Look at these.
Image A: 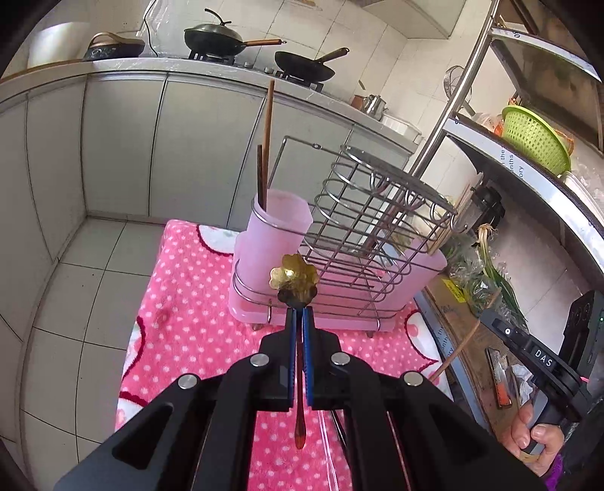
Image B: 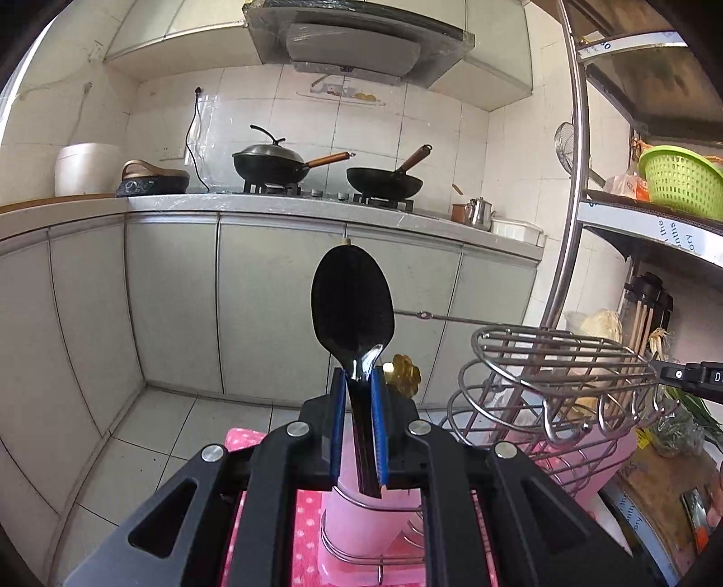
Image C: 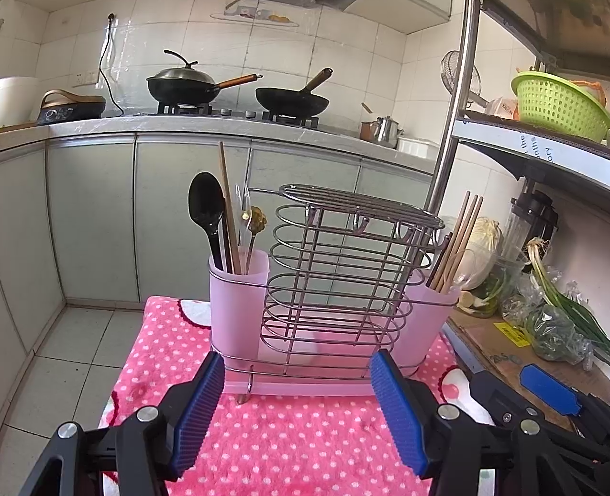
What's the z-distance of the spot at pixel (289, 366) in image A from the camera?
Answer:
7.8 centimeters.
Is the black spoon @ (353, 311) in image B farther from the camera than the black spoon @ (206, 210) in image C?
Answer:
No.
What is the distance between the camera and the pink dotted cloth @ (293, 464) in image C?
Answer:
24.2 centimeters.
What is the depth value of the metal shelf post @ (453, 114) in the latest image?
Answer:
55.0 centimeters.
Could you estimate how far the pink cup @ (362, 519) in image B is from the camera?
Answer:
12.1 centimeters.
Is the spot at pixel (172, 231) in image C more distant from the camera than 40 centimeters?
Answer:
Yes.
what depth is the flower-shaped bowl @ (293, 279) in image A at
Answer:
12.6 centimeters.
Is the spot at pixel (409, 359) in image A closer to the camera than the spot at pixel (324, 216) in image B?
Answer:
Yes.
